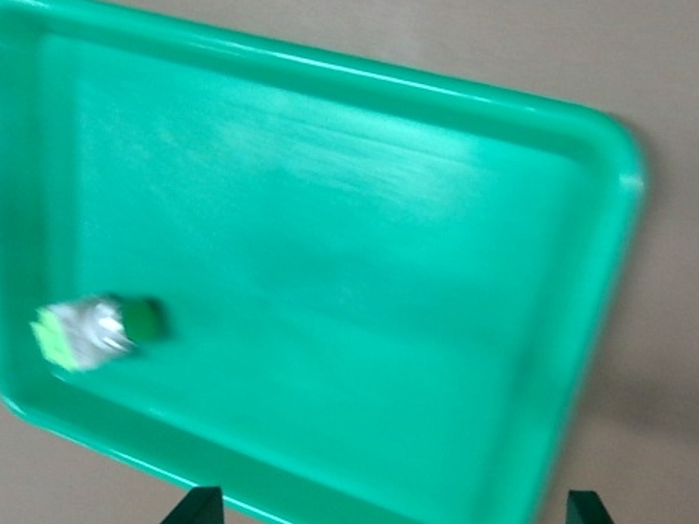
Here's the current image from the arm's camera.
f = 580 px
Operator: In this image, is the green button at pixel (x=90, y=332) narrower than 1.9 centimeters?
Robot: No.
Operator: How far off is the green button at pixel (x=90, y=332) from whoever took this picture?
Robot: 32.3 centimeters.
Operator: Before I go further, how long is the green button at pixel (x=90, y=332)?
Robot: 7.2 centimeters.
